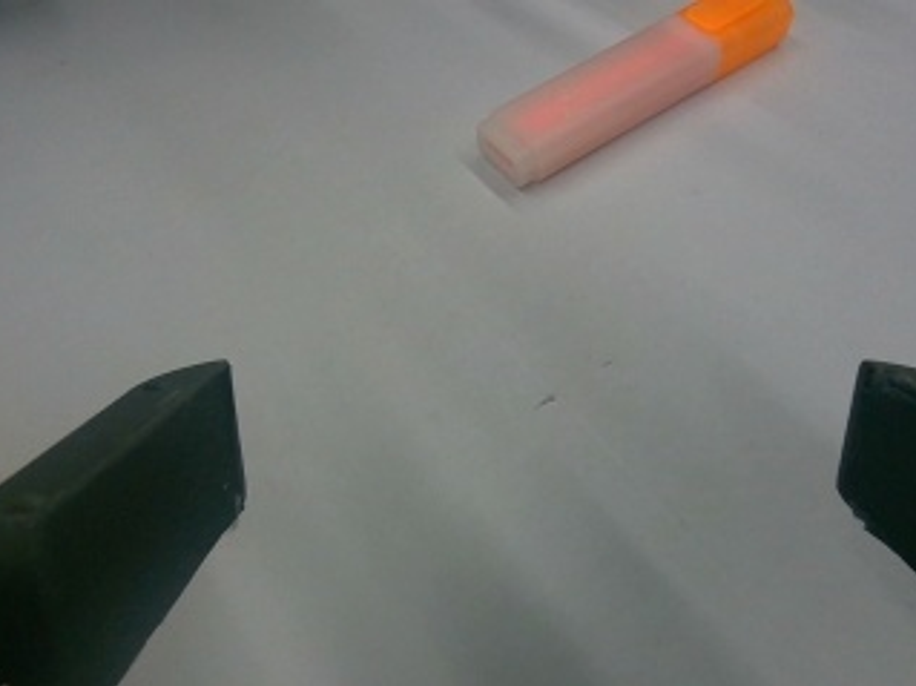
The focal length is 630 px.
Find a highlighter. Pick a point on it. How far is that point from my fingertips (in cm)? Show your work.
Where the fingertips would meet: at (533, 379), depth ≈ 11.2 cm
Highlighter: at (638, 87), depth ≈ 19.1 cm
Forward = object depth - fingertip depth = 19.1 - 11.2 = 7.9 cm
Right of the fingertips ≈ 3.9 cm
Down from the fingertips ≈ -8.5 cm
Distance = sqrt(forward^2 + right^2 + down^2) = sqrt(7.9^2 + 3.9^2 + (-8.5)^2) = 12.2 cm
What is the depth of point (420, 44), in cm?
23.1
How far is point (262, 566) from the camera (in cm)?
14.1
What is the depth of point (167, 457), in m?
0.075
